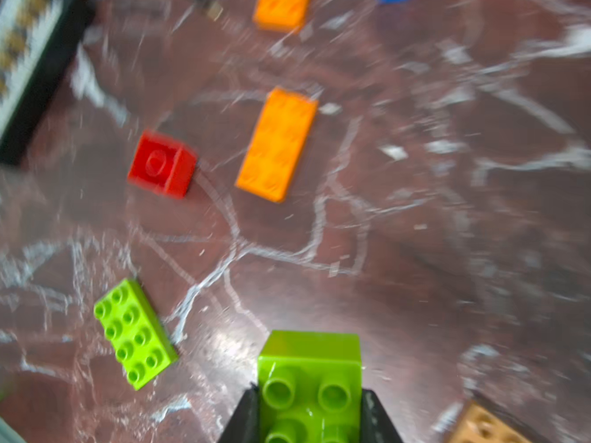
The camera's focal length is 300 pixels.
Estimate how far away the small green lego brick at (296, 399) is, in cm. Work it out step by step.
Physical size ≈ 2.9 cm
Opposite edges: (260, 398), (360, 402)
Size in pixels = √((360 - 260)² + (402 - 398)²) = 100 px
Distance = focal length · physical size / size in pixels = 300 · 2.9 / 100 = 8.7 cm
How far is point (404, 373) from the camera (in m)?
0.179
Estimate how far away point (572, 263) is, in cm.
16.7
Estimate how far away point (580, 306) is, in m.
0.165
